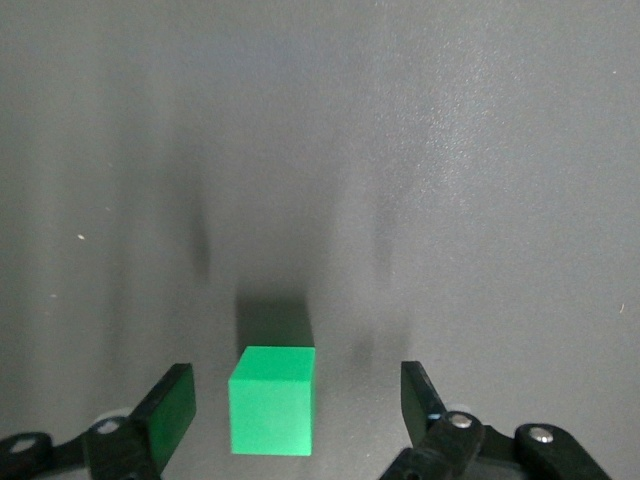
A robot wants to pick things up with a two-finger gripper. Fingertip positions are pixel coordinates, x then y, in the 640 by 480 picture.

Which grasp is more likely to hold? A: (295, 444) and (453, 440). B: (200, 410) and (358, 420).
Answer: B

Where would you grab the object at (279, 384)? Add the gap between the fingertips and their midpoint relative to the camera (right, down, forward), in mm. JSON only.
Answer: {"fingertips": [[221, 385], [336, 388]], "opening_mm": 56, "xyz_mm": [-22, 69, 188]}

